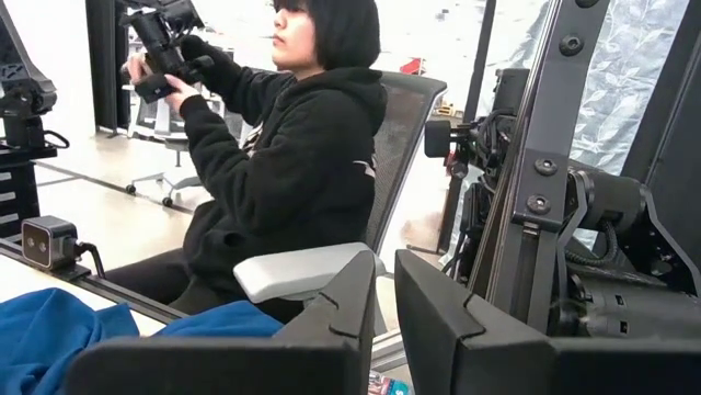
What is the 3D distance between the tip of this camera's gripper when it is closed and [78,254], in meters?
0.407

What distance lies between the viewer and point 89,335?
0.248 meters

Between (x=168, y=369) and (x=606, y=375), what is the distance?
4.4cm

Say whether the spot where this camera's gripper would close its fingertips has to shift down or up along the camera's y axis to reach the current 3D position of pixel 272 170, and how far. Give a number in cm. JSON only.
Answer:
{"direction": "up", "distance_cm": 6.1}

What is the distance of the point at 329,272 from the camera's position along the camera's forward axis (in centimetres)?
41.2

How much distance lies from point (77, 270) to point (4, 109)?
21.23 inches

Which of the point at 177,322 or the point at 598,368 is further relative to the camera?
the point at 177,322

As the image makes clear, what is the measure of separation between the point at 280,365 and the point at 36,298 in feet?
1.091

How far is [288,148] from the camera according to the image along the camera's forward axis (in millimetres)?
485

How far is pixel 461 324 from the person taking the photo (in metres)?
0.062

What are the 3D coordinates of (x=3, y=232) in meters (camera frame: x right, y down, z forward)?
(-0.668, 0.059, 0.671)

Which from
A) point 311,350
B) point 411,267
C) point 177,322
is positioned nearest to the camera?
point 311,350

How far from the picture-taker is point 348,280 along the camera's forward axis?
82 mm

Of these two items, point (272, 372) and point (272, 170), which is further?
point (272, 170)

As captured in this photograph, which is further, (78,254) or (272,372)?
(78,254)

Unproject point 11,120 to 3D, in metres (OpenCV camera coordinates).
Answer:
(-0.665, -0.157, 0.683)

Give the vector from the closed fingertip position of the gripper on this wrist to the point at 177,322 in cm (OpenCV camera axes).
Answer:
(-15.6, 8.1, 18.2)

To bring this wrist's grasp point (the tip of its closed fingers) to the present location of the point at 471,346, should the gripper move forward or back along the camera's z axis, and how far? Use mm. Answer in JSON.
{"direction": "back", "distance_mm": 54}

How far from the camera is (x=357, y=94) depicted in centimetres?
53.3

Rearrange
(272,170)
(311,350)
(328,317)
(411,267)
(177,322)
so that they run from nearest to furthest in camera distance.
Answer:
(311,350) < (328,317) < (411,267) < (177,322) < (272,170)

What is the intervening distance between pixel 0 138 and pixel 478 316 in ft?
3.176

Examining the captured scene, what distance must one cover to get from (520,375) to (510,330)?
19mm

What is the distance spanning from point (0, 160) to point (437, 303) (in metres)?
0.892

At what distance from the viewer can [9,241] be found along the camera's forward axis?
41.1 cm

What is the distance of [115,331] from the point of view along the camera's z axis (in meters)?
0.267

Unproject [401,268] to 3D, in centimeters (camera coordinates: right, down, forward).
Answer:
(1.3, 1.8, 9.6)

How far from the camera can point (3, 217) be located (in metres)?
0.668
